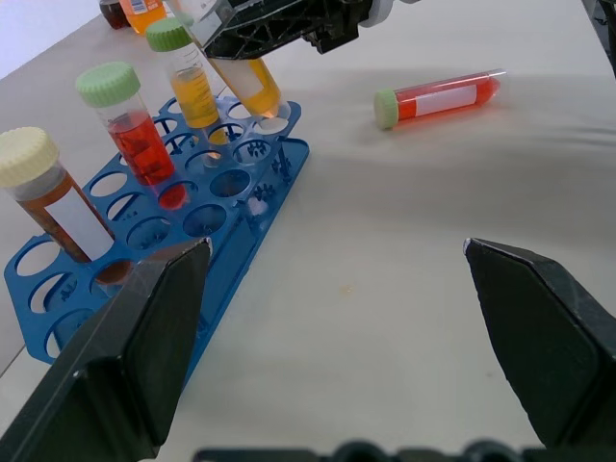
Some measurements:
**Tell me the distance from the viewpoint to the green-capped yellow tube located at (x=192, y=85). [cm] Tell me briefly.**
Around 28.5 centimetres.

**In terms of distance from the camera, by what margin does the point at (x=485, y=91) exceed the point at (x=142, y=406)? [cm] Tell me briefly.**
Estimated 25.8 centimetres.

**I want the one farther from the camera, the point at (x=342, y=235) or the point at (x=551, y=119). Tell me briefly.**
The point at (x=551, y=119) sits farther back.

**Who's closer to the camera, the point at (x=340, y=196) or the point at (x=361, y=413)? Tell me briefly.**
Should be the point at (x=361, y=413).

